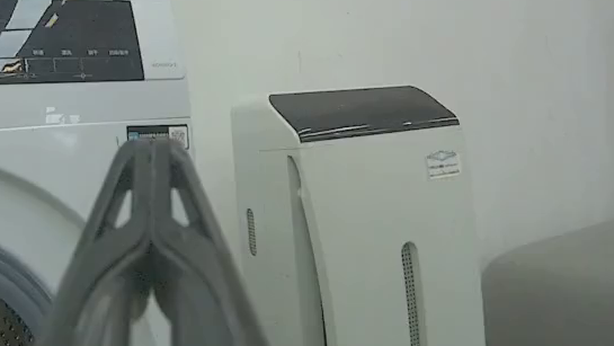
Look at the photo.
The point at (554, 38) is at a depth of 1.678 m.
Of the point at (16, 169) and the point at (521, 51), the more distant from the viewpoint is the point at (521, 51).
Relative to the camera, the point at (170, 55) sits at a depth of 0.528 m.
